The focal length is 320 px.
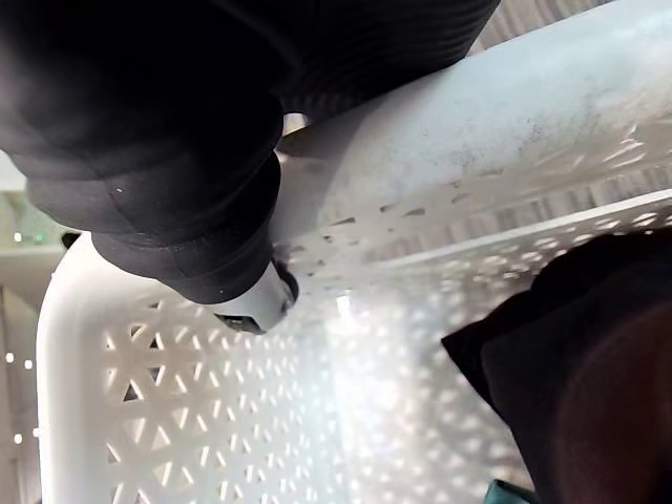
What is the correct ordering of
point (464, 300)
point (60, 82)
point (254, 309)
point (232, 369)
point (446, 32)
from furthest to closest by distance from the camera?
point (464, 300), point (232, 369), point (254, 309), point (446, 32), point (60, 82)

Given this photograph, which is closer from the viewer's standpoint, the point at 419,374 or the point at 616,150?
the point at 616,150

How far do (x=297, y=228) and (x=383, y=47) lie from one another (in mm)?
50

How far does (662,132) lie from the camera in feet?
0.278

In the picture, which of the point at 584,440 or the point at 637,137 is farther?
the point at 584,440

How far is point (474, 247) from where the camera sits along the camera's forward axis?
0.154 m

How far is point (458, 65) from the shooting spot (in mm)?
80

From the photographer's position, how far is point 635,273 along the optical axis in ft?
0.463

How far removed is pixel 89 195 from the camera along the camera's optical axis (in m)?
0.052

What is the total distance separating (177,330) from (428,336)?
0.181 meters

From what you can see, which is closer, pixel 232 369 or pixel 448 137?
pixel 448 137

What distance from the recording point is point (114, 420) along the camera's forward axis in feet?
0.367

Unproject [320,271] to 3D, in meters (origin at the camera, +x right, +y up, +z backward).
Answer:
(-0.003, -0.003, -0.143)

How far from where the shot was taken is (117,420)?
0.112 metres

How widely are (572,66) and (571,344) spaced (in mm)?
117

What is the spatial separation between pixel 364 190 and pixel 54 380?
0.112 meters

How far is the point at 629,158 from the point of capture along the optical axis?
0.099m

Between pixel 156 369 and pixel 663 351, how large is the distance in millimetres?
200

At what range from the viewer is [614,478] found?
121mm

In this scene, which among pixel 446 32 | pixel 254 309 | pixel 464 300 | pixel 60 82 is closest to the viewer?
pixel 60 82

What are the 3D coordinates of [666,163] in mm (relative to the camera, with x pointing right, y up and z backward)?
(117, 35, -105)

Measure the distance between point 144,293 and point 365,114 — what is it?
0.299 ft

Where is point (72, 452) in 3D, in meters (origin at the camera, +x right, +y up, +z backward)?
(-0.082, -0.061, -0.100)
